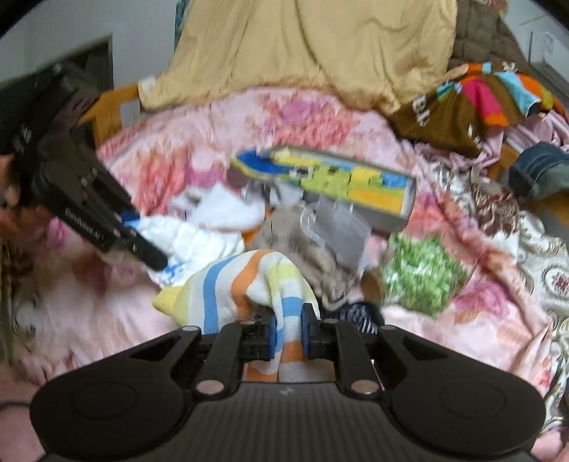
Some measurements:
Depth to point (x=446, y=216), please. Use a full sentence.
The depth of point (x=446, y=216) is 454 mm.

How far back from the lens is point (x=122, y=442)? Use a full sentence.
From the lens, point (x=122, y=442) is about 31 mm away.

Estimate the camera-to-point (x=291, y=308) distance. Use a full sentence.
The distance between the lens and point (x=291, y=308) is 120 mm.

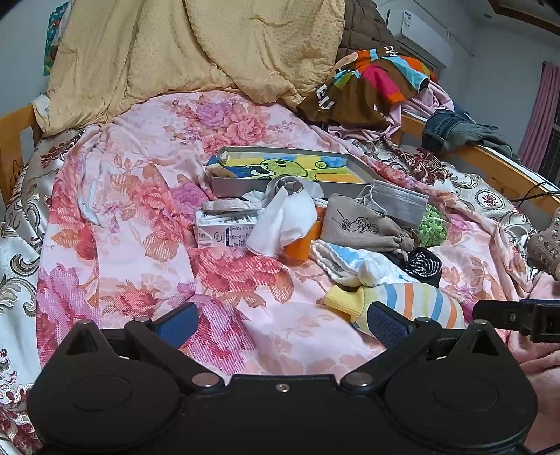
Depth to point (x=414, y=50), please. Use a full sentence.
The depth of point (x=414, y=50) is 1423 mm.

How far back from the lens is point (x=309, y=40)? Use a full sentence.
From the lens, point (x=309, y=40) is about 800 mm away.

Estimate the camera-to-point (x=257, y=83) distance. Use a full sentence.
The distance between the lens and point (x=257, y=83) is 765 mm.

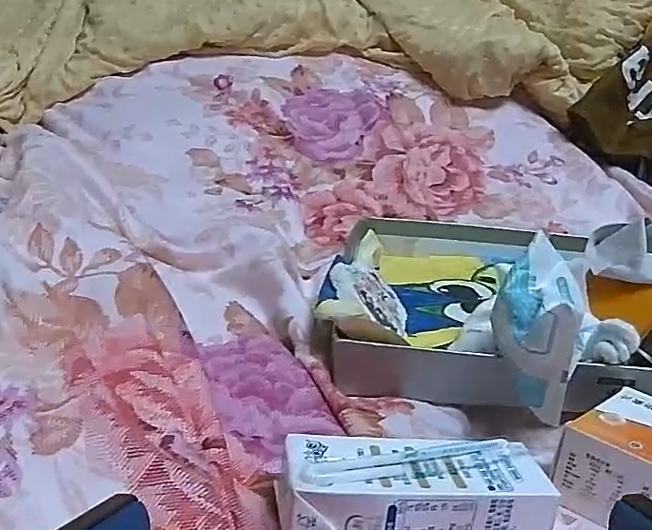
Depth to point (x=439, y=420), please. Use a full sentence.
The depth of point (x=439, y=420) is 387 mm.

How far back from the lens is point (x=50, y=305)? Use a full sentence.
From the lens, point (x=50, y=305) is about 303 mm away.

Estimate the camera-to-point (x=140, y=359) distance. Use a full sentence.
The distance between the lens and point (x=140, y=359) is 313 mm.

